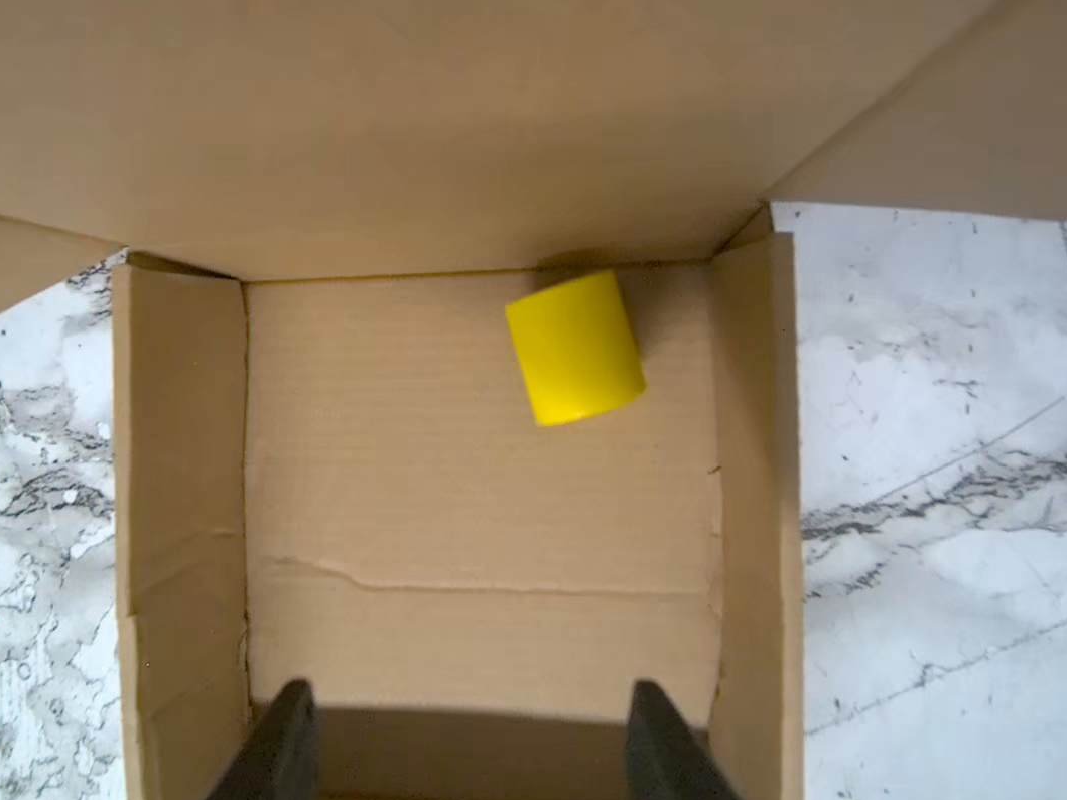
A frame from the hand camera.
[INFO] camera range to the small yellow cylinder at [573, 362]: 16.6 centimeters
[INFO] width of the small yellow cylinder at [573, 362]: 2.9 centimeters
